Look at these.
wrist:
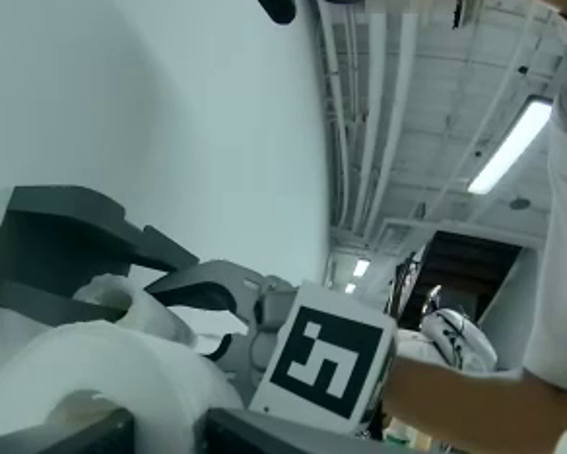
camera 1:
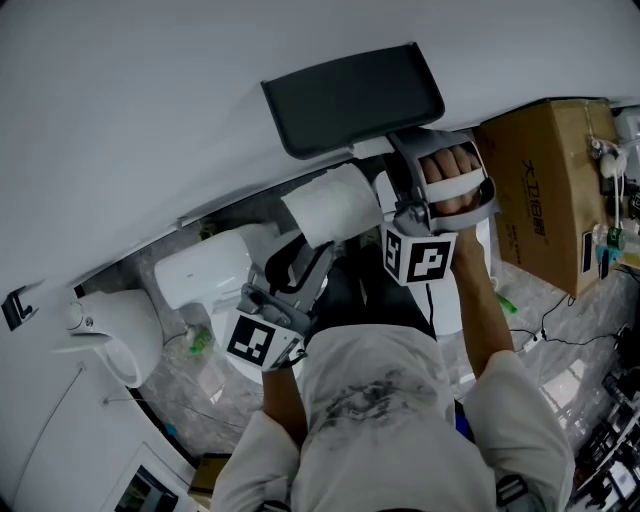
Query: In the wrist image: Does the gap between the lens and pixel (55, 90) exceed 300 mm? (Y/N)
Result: N.
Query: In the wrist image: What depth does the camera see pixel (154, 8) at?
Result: Approx. 301 mm.
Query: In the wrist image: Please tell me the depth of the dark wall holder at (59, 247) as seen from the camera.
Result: Approx. 204 mm.
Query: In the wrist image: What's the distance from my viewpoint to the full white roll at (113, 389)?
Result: Approx. 82 mm.
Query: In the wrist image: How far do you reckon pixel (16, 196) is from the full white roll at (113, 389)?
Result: Approx. 174 mm.
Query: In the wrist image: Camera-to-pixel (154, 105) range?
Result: Approx. 323 mm.
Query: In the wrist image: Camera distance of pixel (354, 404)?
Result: Approx. 151 mm.
